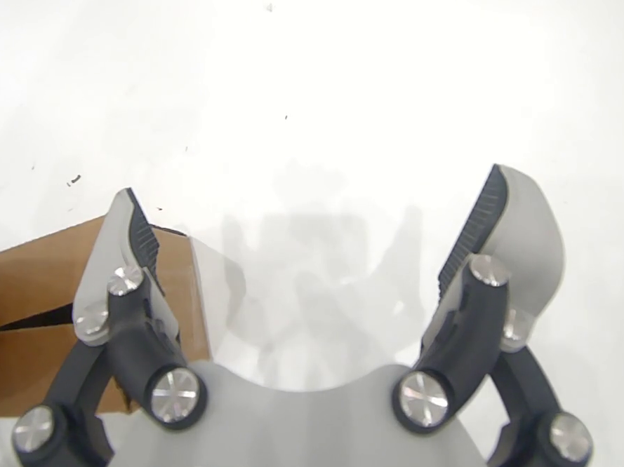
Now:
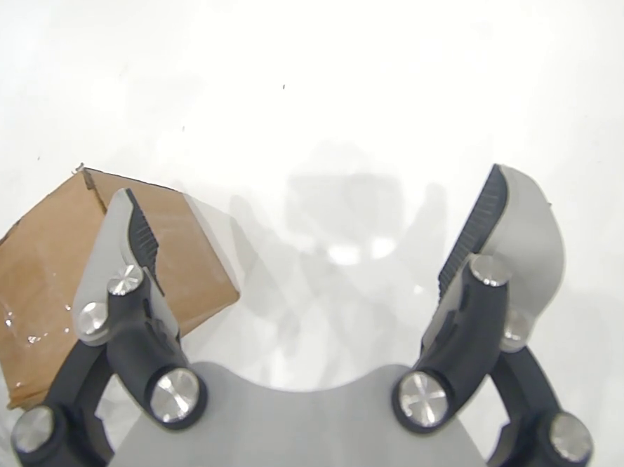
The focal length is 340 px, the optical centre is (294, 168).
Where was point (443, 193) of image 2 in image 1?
[421, 227]
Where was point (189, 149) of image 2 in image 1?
[184, 171]
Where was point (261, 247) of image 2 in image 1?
[249, 270]
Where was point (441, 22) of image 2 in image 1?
[423, 74]
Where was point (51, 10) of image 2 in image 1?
[57, 27]
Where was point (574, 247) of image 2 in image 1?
hidden
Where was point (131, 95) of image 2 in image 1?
[131, 115]
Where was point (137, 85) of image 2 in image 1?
[138, 107]
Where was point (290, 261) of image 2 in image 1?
[277, 284]
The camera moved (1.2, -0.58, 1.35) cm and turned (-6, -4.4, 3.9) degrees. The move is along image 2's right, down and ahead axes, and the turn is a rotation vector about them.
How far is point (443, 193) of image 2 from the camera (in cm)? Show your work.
Match in image 1: (421, 227)
Lens distortion: small
With the camera's turn undone = (421, 227) rotated by (6, 4.4, -3.9) degrees = (453, 182)
Disparity in y = 182 - 193 = -11 px
Pixels from centre = 182 - 168 = 14 px
Depth = (focal length * move down - pixels from centre * move ahead) / disparity = (340 * (-0.58) - 14 * 1.35) / (-11) = (-197.2 - 18.9) / (-11) = -216.1 / (-11) = 19.6 cm
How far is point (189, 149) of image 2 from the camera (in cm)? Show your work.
Match in image 1: (184, 171)
Lens distortion: small
With the camera's turn undone = (184, 171) rotated by (6, 4.4, -3.9) degrees = (211, 142)
Disparity in x = 211 - 189 = 22 px
Pixels from centre = 211 - 294 = -83 px
Depth = (focal length * move right - pixels from centre * move ahead) / disparity = (340 * 1.2 - (-83) * 1.35) / 22 = (408 - (-112.05)) / 22 = 520.05 / 22 = 23.6 cm
